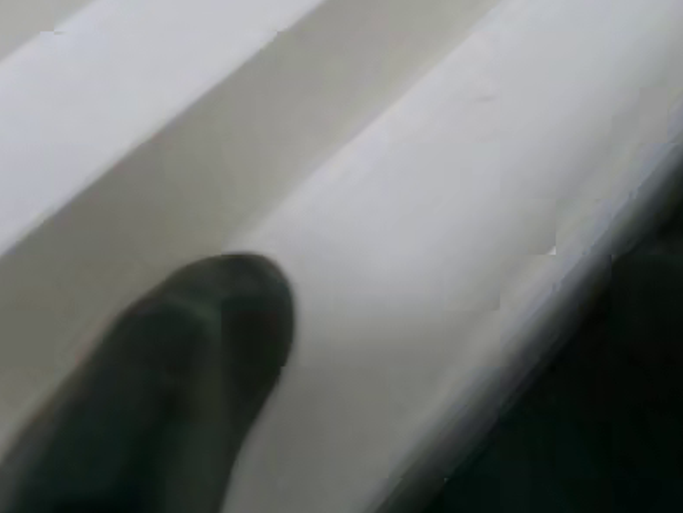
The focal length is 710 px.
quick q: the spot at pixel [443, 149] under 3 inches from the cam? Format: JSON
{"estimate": false}

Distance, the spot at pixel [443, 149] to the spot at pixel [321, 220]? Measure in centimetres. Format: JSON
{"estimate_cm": 2.5}

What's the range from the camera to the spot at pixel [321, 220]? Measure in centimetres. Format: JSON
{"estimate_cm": 11.8}

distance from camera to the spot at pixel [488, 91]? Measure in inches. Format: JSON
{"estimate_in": 4.9}

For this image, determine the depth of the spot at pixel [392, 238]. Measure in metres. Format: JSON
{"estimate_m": 0.115}

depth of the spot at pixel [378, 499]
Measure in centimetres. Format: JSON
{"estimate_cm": 8.9}

